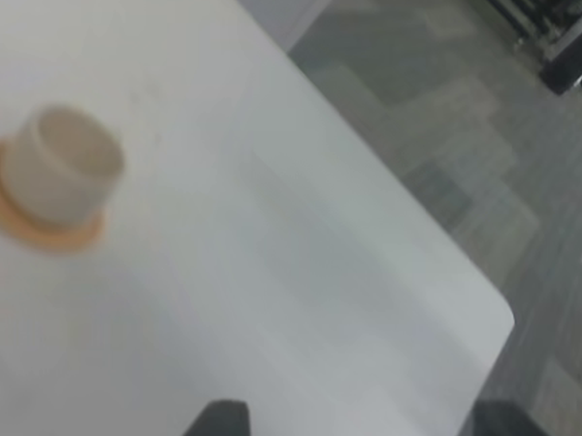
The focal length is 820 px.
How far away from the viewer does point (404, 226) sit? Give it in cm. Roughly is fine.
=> 55
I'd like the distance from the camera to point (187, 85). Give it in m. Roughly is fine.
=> 0.49
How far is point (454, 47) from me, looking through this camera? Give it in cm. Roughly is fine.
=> 287
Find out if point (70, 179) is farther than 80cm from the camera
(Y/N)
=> N
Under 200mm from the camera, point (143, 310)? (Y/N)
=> N
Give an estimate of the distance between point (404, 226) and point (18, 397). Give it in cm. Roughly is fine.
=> 31
